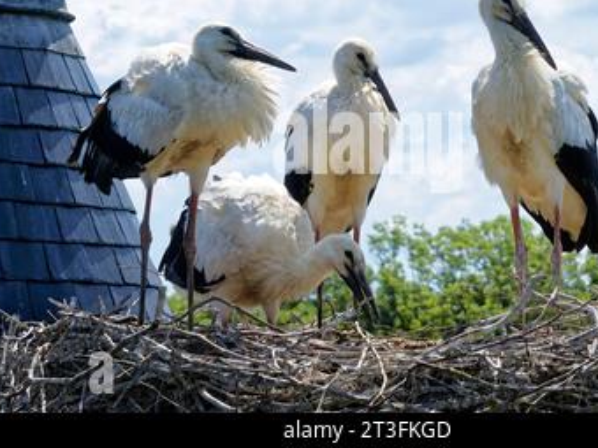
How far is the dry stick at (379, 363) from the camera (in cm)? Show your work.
Opposite edges: (355, 323), (382, 398)
True size ≈ 33.7 cm
Apparent size = √((382 − 355)² + (398 − 323)²) = 80 px
Focal length ≈ 2290 px
Depth = focal length × true size / apparent size = 2290 × 33.7 / 80 = 964.7 cm
